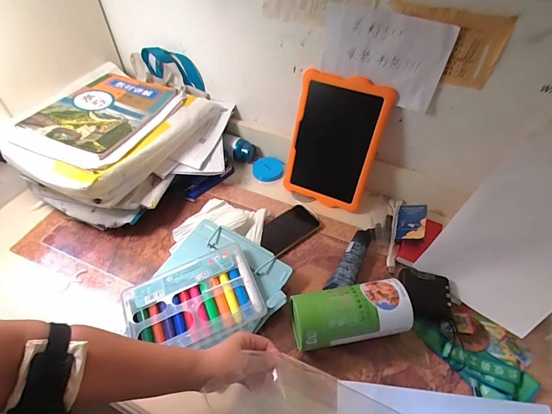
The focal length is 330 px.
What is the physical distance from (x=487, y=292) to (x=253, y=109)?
602mm

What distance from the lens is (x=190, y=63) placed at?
0.77 meters

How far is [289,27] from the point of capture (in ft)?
1.94

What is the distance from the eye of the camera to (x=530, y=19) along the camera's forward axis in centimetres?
45.0

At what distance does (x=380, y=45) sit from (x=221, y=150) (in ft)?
1.22

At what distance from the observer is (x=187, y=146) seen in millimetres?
703

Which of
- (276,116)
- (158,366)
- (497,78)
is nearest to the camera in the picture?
(158,366)

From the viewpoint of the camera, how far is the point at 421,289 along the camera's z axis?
1.917 feet

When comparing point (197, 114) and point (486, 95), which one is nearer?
point (486, 95)

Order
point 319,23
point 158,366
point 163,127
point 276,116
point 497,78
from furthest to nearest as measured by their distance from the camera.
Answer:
point 276,116 → point 163,127 → point 319,23 → point 497,78 → point 158,366

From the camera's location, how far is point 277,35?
61.0cm

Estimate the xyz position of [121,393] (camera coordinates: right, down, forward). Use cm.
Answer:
(-17.9, 21.7, 38.3)

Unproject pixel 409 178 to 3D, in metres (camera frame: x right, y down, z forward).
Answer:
(0.288, -0.062, 0.710)

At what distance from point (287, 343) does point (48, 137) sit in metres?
0.56

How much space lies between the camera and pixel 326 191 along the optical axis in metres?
0.73

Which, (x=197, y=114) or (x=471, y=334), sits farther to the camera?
(x=197, y=114)

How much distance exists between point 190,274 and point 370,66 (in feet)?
1.59

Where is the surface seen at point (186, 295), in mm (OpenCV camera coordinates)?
(-151, 149, 554)

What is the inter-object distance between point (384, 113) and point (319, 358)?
0.45 metres

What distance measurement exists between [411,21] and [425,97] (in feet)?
0.41

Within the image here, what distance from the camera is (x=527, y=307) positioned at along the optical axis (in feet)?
1.68

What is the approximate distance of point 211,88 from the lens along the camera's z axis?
77.5 centimetres

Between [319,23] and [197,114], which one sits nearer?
[319,23]
